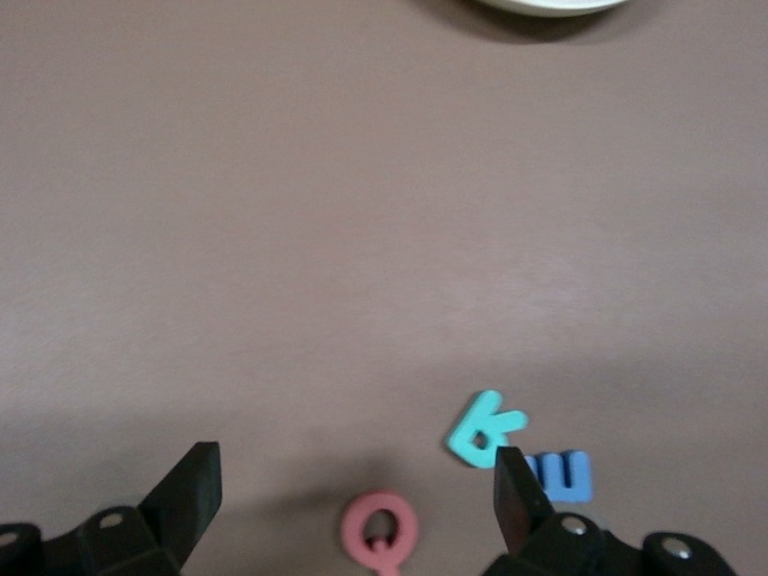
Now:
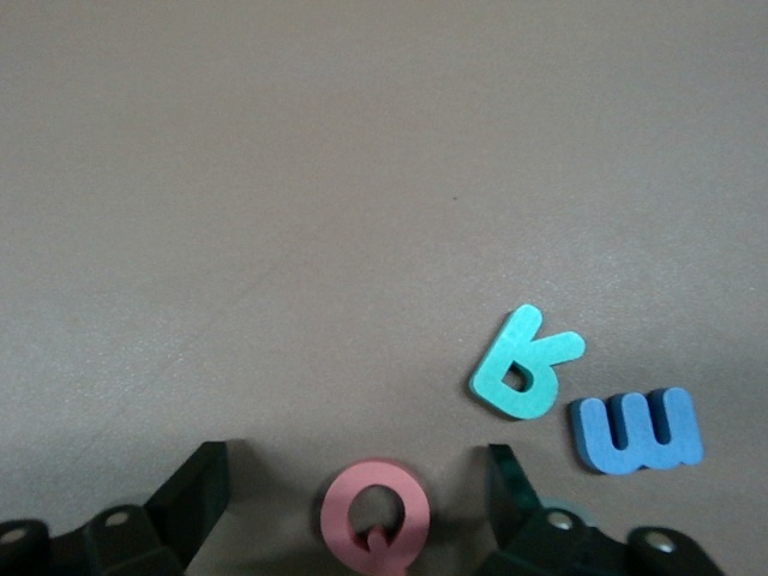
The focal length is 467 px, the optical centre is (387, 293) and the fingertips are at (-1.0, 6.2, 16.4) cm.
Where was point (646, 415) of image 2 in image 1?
[560, 468]
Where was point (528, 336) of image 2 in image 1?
[490, 412]
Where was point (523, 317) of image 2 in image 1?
[488, 398]
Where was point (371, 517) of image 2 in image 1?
[376, 531]
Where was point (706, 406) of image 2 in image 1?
[597, 464]
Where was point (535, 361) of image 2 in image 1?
[493, 429]
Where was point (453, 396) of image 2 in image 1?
[434, 449]
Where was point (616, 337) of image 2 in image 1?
[546, 416]
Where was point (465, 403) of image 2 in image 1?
[442, 455]
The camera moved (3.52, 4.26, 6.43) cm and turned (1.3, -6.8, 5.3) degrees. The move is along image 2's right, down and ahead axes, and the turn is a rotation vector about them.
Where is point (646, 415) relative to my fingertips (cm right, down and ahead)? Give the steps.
Same point in image 1: (560, 468)
Lens distortion: small
Corrected for the turn = (560, 468) rotated by (-1.3, 6.8, -5.3) degrees = (645, 470)
Parallax in y = 470 - 415 = 55 px
Pixels from centre = 470 - 293 = 177 px
Depth = (focal length × move down - pixels from centre × move ahead) / parallax = (467 × 4.26 - 177 × 6.43) / 55 = (1989.42 - 1138.11) / 55 = 851.31 / 55 = 15.5 cm
Right of the camera = (x - centre x) × depth / focal length = (646 - 387) × 15.5 / 467 = 8.6 cm
Down from the camera = (y - centre y) × depth / focal length = (415 - 293) × 15.5 / 467 = 4.0 cm
Offset = (right, down, depth) - fingertips = (8.6, 4.0, 15.5) - (-1.0, 6.2, 16.4) = (9.6, -2.2, -0.9) cm
Between the fingers? no
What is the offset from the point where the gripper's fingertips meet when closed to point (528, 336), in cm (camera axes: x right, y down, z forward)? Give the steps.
Same point in image 1: (490, 412)
Lens distortion: small
Corrected for the turn = (490, 412) rotated by (-1.3, 6.8, -5.3) degrees = (562, 415)
Parallax in y = 415 - 336 = 79 px
Pixels from centre = 415 - 293 = 122 px
Depth = (focal length × move down - pixels from centre × move ahead) / parallax = (467 × 4.26 - 122 × 6.43) / 79 = (1989.42 - 784.46) / 79 = 1204.96 / 79 = 15.3 cm
Right of the camera = (x - centre x) × depth / focal length = (528 - 387) × 15.3 / 467 = 4.6 cm
Down from the camera = (y - centre y) × depth / focal length = (336 - 293) × 15.3 / 467 = 1.4 cm
Offset = (right, down, depth) - fingertips = (4.6, 1.4, 15.3) - (-1.0, 6.2, 16.4) = (5.6, -4.8, -1.1) cm
Between the fingers? no
